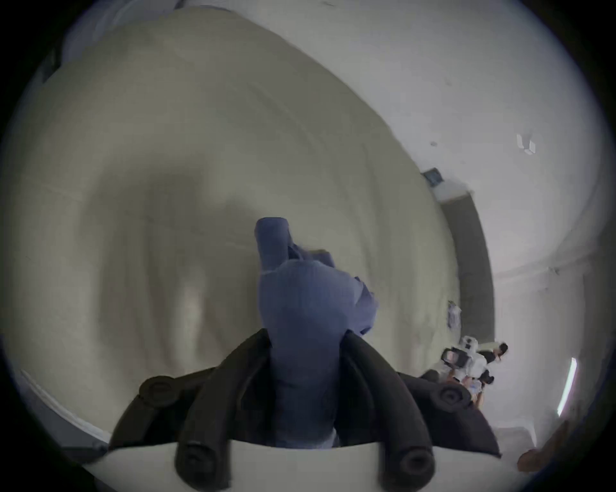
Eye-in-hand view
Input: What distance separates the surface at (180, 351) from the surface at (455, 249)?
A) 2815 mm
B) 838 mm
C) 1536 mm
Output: C)
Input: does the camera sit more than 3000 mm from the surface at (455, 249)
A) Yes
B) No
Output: B)
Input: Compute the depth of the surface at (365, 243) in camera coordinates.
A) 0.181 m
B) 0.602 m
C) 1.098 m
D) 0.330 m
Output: D)
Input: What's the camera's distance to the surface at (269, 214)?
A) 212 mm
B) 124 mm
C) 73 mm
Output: A)
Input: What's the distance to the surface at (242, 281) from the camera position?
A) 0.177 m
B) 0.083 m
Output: A)
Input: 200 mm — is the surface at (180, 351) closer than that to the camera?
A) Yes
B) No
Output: A)
